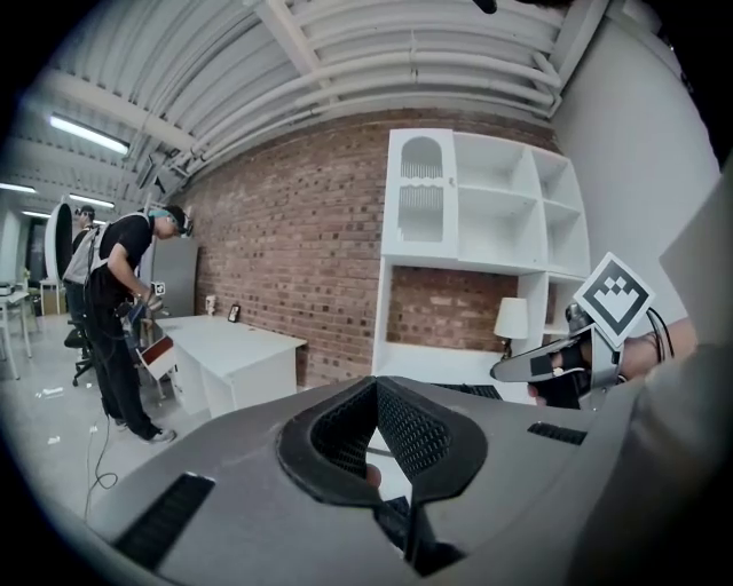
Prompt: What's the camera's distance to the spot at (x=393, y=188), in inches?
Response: It's roughly 26.7 in from the lens.

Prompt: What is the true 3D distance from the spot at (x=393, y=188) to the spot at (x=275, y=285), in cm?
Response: 105.3 cm

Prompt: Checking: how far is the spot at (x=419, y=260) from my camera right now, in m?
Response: It's 0.736 m away.

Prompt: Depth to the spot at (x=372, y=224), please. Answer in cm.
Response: Its depth is about 103.4 cm.

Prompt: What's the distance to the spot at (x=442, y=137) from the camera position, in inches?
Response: Around 24.4 in.

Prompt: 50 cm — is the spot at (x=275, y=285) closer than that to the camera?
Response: no

